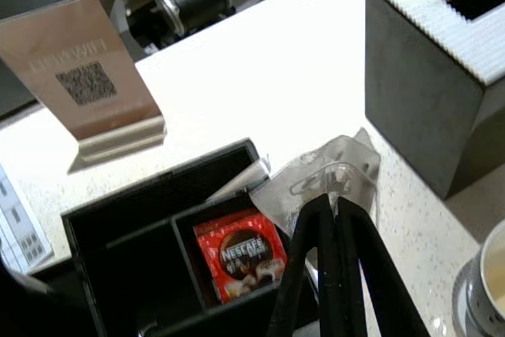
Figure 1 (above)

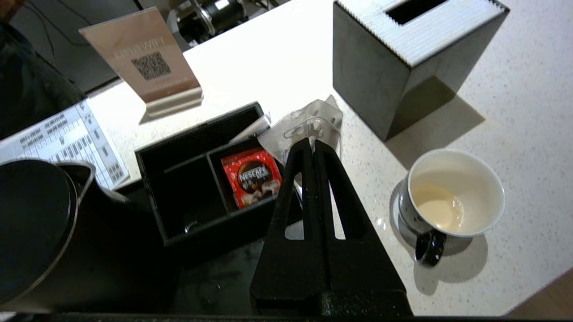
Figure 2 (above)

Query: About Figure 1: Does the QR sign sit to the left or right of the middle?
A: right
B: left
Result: B
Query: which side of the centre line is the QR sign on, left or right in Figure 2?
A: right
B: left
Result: B
